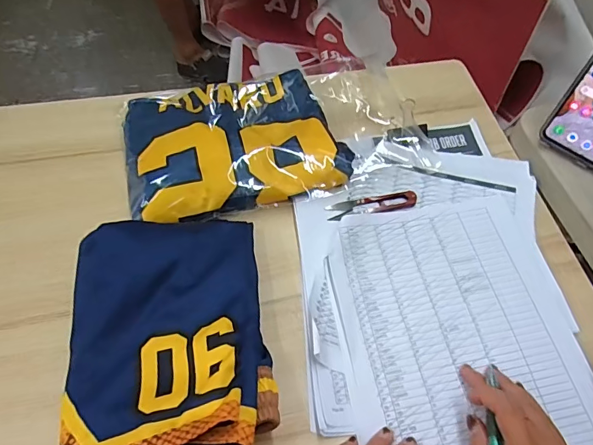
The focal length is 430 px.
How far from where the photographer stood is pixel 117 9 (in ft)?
6.75

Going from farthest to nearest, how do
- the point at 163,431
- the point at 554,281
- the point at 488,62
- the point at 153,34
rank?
1. the point at 153,34
2. the point at 488,62
3. the point at 554,281
4. the point at 163,431

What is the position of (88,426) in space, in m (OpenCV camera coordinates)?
(-0.162, 0.158, 0.331)

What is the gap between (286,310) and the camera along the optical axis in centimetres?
43.1

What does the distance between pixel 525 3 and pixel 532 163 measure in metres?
0.67

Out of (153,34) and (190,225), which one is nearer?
(190,225)

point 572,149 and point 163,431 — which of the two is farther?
point 572,149

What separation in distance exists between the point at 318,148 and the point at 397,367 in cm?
24.9

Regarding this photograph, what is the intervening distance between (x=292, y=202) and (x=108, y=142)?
26.2 cm

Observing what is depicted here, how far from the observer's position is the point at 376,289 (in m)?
0.43

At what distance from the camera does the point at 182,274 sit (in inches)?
15.84

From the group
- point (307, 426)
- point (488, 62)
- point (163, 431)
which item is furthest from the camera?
point (488, 62)

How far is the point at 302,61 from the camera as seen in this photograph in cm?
174.2

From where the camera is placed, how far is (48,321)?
16.86 inches

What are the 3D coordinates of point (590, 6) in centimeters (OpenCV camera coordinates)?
(82.4, -60.6, 119.3)

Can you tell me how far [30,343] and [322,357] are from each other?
11.18 inches

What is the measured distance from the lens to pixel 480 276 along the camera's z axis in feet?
1.44

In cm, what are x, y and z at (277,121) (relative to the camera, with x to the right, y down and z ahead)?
(-2.4, -12.4, 52.3)

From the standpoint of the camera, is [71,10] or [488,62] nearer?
[488,62]

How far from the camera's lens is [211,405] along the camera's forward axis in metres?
0.32

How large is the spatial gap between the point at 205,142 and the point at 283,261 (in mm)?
162

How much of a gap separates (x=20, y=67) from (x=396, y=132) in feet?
6.19

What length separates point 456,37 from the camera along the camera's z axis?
1.22 meters
